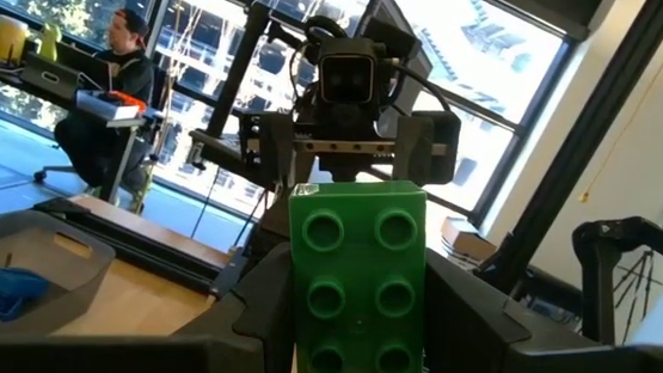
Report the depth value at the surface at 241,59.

1.128 metres.

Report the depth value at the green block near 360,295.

0.092 metres.

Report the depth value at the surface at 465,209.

3.690 metres.

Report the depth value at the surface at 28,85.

1.730 metres.

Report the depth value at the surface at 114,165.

2.160 metres.

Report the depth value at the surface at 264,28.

1.114 metres.

